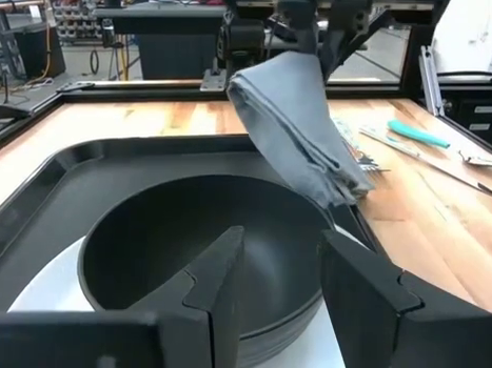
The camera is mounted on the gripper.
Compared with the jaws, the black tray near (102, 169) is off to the left.
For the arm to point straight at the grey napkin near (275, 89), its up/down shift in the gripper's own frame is 3.1 centimeters up.
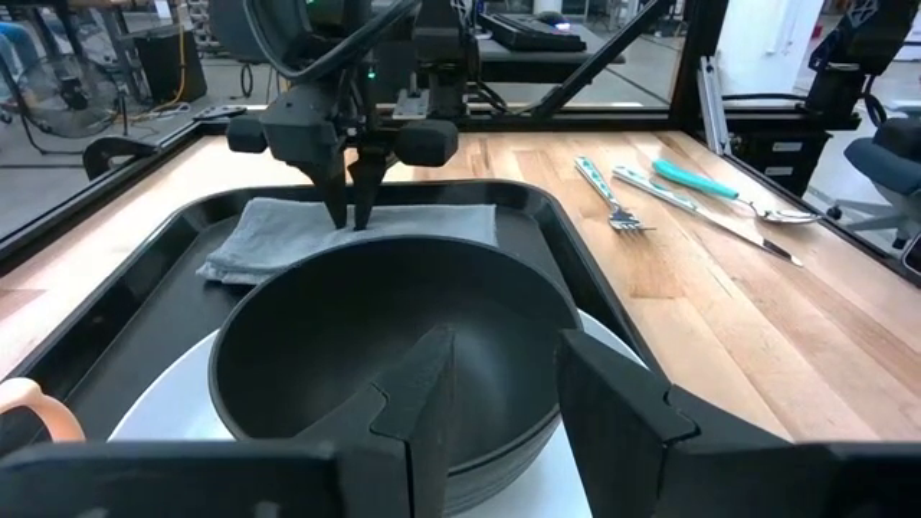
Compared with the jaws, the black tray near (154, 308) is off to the left.
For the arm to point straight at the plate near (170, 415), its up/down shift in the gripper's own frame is 9.1 centimeters down.
